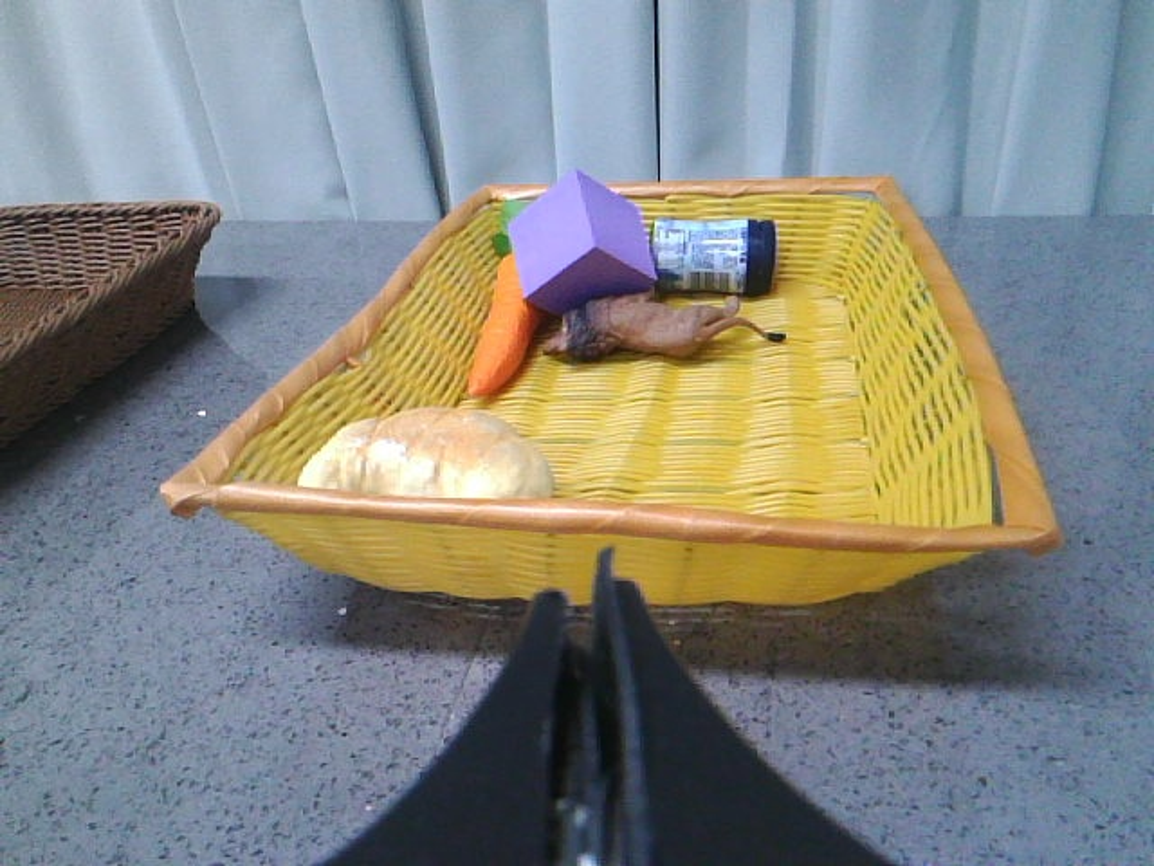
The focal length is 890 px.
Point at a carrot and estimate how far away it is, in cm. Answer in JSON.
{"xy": [511, 325], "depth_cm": 50.6}
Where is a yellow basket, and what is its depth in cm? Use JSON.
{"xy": [842, 459], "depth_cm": 41.2}
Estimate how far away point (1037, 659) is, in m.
0.316
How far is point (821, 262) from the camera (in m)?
0.586
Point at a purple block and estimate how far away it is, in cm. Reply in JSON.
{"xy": [579, 239], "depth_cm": 49.3}
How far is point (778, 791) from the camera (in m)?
0.069
